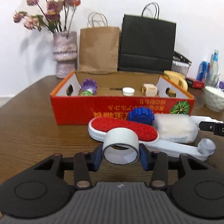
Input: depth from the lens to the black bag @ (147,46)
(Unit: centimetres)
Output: 52.0 cm
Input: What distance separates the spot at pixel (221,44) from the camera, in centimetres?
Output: 52.1 cm
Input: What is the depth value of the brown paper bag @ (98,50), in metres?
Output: 0.579 m
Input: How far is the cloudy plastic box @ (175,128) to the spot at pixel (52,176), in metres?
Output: 0.219 m
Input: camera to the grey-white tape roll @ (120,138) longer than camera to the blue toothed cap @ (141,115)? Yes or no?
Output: no
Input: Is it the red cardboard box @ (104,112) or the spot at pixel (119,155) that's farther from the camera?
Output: the red cardboard box @ (104,112)
